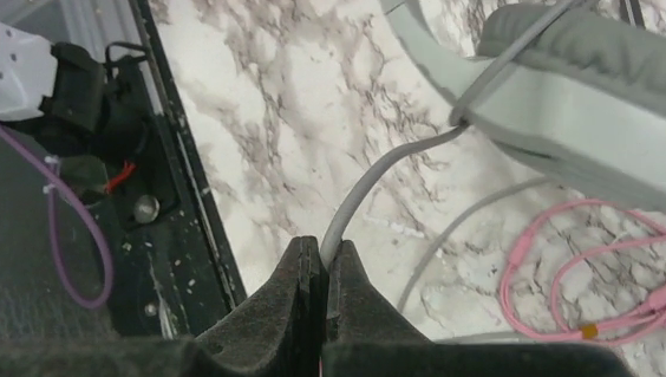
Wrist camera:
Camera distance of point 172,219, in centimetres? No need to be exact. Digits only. 52
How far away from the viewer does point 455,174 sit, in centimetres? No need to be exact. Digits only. 44
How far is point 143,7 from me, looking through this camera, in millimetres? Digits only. 608
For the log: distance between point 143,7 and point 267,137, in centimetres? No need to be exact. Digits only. 25
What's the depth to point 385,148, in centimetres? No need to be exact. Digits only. 46
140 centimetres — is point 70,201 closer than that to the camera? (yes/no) yes
